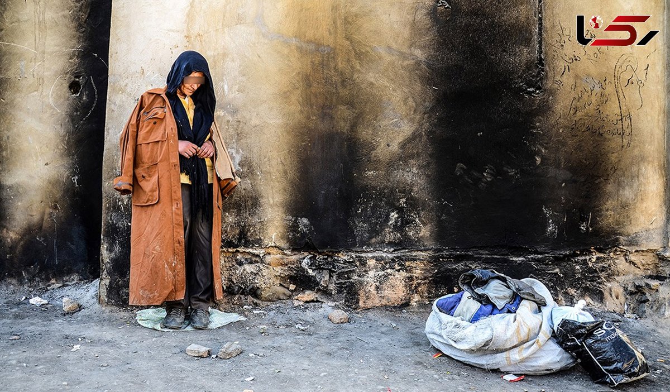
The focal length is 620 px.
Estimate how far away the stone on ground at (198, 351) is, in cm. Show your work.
Edges: (185, 348), (210, 354)
True size: about 13.7 cm
Size in the image = sqrt((210 - 185)^2 + (354 - 348)^2) = 26 px
Depth = focal length * true size / size in the image = 620 * 13.7 / 26 = 326.7 cm
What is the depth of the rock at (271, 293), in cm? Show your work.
Edges: (256, 296), (290, 291)
True size: about 24.0 cm
Size in the image = sqrt((290 - 256)^2 + (296 - 291)^2) = 34 px
Depth = focal length * true size / size in the image = 620 * 24.0 / 34 = 437.6 cm
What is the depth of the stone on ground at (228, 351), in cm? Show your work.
Edges: (217, 356), (239, 345)
True size: about 13.8 cm
Size in the image = sqrt((239 - 217)^2 + (356 - 345)^2) = 25 px
Depth = focal length * true size / size in the image = 620 * 13.8 / 25 = 342.2 cm
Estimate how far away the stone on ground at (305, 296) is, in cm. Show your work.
Edges: (293, 297), (317, 296)
True size: about 16.9 cm
Size in the image = sqrt((317 - 293)^2 + (297 - 296)^2) = 24 px
Depth = focal length * true size / size in the image = 620 * 16.9 / 24 = 436.6 cm
